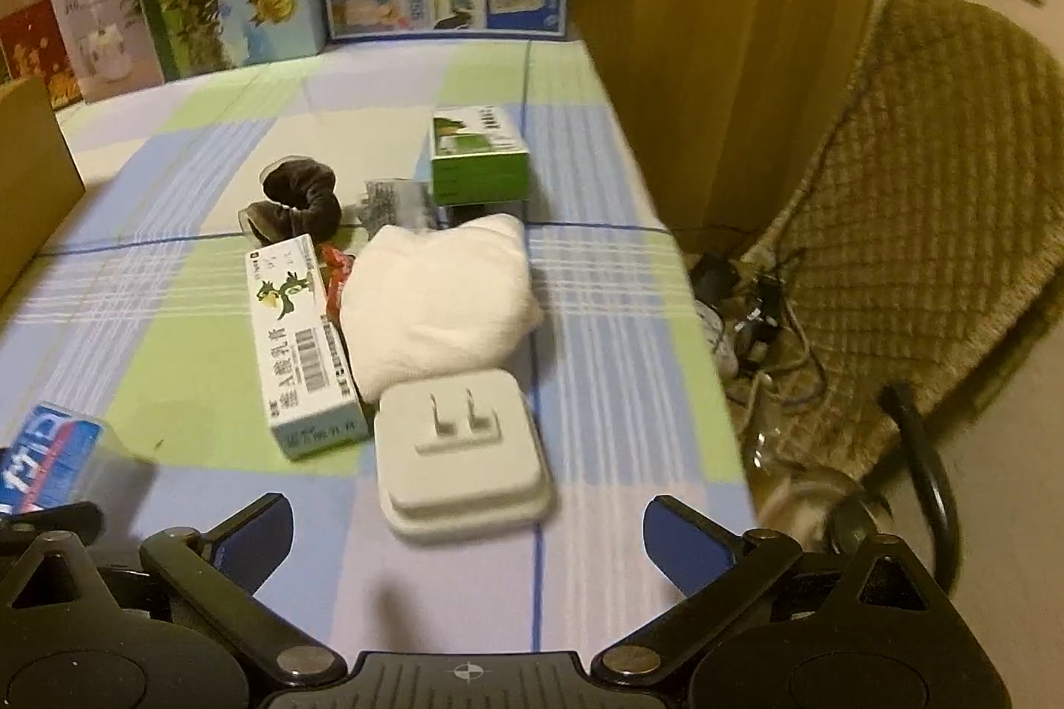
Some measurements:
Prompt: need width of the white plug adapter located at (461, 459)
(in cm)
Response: roughly 6.2 cm

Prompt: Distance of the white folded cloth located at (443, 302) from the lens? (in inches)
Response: Roughly 9.3 in.

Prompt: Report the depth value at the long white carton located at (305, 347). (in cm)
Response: Roughly 24.5 cm.

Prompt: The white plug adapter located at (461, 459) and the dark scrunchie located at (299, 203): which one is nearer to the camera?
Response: The closer one is the white plug adapter.

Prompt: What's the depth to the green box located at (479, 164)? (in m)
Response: 0.300 m, roughly.

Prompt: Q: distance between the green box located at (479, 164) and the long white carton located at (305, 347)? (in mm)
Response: I get 143 mm.

